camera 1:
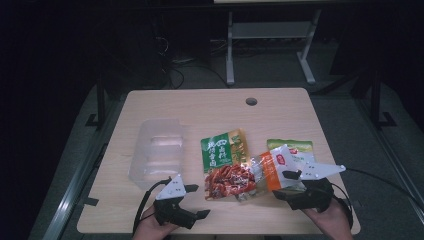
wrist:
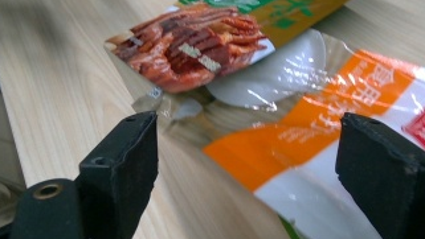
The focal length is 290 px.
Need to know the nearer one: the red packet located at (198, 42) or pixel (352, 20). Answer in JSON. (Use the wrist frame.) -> {"answer": "red packet located at (198, 42)"}
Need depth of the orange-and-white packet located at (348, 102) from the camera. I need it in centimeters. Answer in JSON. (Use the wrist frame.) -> {"answer_cm": 20.8}
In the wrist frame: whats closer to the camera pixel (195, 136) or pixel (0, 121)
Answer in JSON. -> {"answer": "pixel (195, 136)"}
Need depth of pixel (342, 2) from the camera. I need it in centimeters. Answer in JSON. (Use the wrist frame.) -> {"answer_cm": 21.6}
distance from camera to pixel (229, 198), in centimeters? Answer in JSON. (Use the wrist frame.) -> {"answer_cm": 18.0}
